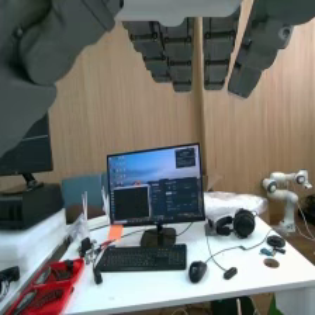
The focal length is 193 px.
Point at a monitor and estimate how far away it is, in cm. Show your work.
Position in the image: (165, 186)
Edges: (108, 188), (201, 182)
Size in pixels = √((201 - 108)² + (188 - 182)²) = 93 px
True size ≈ 53.1 cm
Distance = focal length · true size / size in pixels = 193 · 53.1 / 93 = 110.2 cm
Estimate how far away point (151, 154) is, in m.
1.095
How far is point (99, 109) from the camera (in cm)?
281.7
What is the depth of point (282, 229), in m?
2.486
